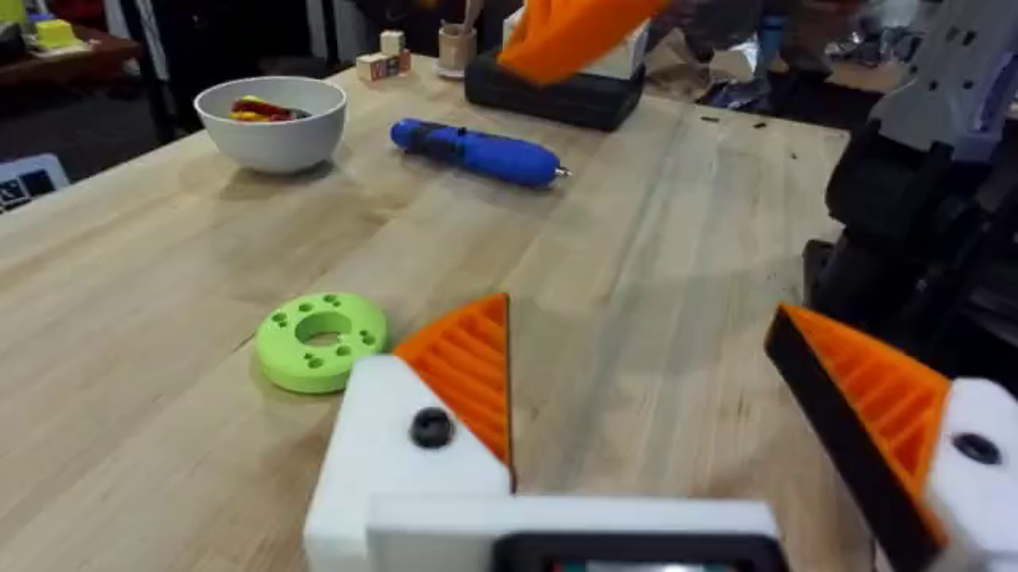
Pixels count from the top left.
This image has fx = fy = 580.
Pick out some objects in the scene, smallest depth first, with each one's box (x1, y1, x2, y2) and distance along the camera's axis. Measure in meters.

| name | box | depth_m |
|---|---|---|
| green ring | [256, 292, 387, 394] | 0.375 |
| white bowl | [194, 76, 347, 173] | 0.581 |
| blue electric screwdriver | [391, 119, 571, 186] | 0.612 |
| black case | [464, 51, 646, 132] | 0.777 |
| wooden block | [356, 52, 388, 81] | 0.900 |
| wooden block | [380, 30, 406, 56] | 0.916 |
| yellow sponge | [35, 19, 80, 49] | 1.306 |

